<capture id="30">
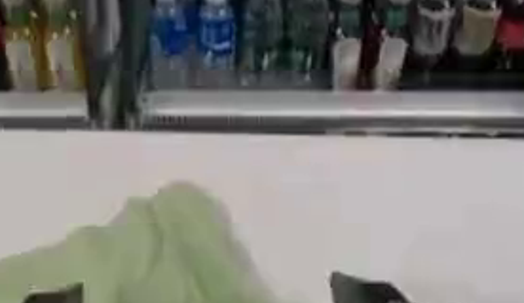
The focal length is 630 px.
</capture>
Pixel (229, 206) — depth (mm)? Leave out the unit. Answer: 285
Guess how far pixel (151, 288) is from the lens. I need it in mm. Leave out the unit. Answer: 242
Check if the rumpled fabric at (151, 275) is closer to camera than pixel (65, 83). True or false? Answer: True.
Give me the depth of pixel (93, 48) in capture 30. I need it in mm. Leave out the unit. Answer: 971
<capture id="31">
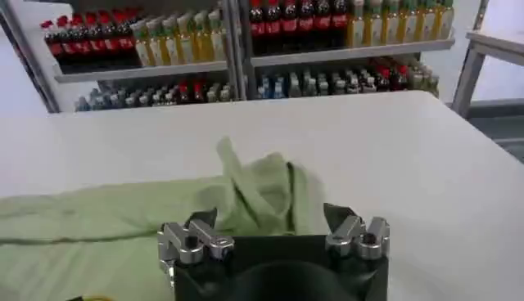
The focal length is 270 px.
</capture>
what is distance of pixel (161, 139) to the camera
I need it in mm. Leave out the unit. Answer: 494
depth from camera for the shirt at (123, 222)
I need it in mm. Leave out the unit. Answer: 314
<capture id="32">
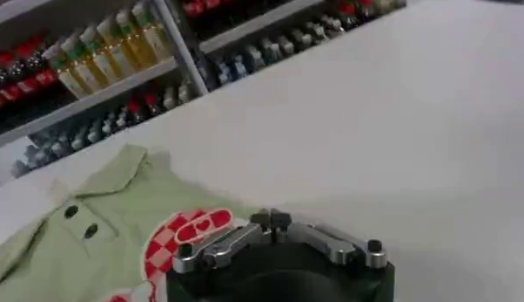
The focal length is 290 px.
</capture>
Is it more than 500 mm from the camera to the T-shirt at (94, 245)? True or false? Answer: False.
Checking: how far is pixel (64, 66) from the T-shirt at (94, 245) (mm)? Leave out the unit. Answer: 1055
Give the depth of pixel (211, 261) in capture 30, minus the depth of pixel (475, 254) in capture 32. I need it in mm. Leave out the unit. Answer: 89
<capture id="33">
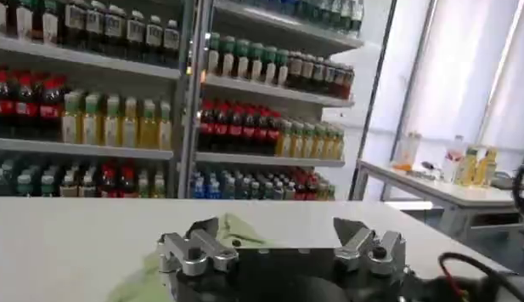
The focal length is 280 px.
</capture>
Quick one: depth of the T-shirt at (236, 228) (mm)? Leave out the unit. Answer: 518
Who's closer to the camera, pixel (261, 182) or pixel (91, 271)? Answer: pixel (91, 271)
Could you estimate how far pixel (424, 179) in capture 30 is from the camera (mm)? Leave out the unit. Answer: 310
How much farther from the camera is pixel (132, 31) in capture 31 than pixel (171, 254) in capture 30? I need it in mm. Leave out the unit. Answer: 966
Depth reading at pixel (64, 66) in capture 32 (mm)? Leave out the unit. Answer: 1084
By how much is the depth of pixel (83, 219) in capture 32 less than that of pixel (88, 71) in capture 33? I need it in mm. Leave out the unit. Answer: 990
